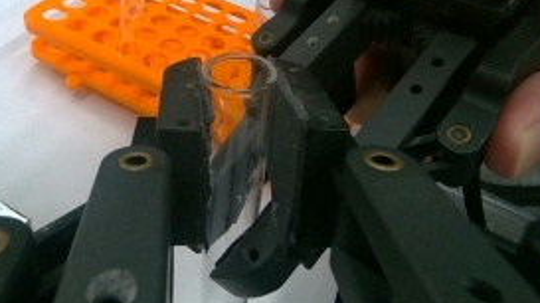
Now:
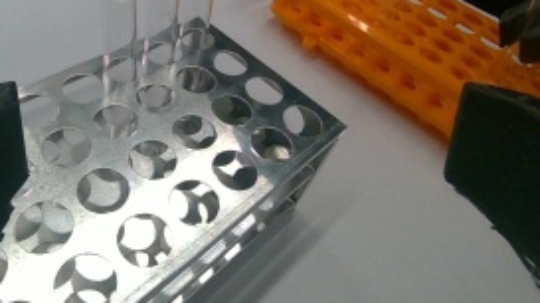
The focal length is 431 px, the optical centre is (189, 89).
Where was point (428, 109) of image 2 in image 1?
hidden
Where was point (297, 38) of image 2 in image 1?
[63, 79]
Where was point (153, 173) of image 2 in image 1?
out of view
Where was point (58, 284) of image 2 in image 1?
out of view
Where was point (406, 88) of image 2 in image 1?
hidden
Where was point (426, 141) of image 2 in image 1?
hidden
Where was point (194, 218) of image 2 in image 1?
out of view
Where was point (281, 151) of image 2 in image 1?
out of view
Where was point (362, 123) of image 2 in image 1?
hidden
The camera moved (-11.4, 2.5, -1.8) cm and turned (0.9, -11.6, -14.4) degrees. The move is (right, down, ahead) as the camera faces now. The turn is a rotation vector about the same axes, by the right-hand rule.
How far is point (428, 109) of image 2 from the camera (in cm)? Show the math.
Same point in image 1: hidden, so can't triangulate
Depth ≈ 30.5 cm
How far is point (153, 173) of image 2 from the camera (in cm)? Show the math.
Same point in image 1: out of view, so can't triangulate
Depth ≈ 16.5 cm
